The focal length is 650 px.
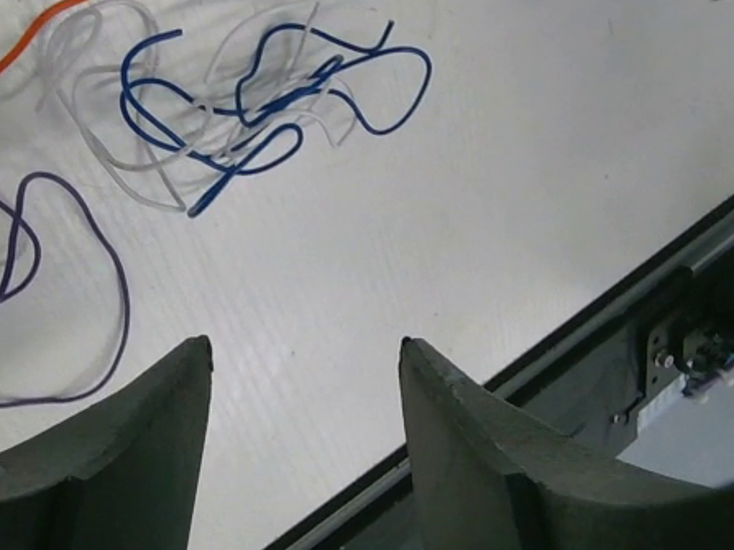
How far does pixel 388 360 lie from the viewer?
0.33 m

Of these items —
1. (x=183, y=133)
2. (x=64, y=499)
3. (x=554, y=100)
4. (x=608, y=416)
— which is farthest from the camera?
(x=608, y=416)

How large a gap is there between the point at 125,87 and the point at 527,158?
205mm

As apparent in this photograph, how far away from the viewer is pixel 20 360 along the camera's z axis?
0.21 meters

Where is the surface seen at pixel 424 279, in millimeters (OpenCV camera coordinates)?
(27, 2, 317)

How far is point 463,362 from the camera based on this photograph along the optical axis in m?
0.36

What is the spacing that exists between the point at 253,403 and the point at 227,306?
0.05 meters

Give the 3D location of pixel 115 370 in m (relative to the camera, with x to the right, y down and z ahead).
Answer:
(-0.094, 0.036, 0.235)

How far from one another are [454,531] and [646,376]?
17.02 inches

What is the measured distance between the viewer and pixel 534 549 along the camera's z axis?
0.06m

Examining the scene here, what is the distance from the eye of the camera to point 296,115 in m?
0.24

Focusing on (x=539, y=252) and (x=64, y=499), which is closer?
(x=64, y=499)

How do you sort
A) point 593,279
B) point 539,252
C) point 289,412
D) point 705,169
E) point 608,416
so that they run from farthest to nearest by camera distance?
point 608,416, point 705,169, point 593,279, point 539,252, point 289,412

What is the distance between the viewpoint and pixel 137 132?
0.20 m

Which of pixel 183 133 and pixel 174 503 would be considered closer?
pixel 174 503

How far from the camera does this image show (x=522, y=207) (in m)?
0.34

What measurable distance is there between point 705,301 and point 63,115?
460 mm

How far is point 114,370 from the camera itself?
231 mm

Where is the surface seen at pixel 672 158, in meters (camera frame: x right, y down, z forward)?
(0.187, -0.072, 0.411)

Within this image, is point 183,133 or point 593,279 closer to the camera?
point 183,133

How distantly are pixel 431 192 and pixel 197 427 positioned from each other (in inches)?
7.59

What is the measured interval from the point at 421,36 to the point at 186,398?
195mm

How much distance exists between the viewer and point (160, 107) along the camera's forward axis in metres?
0.21
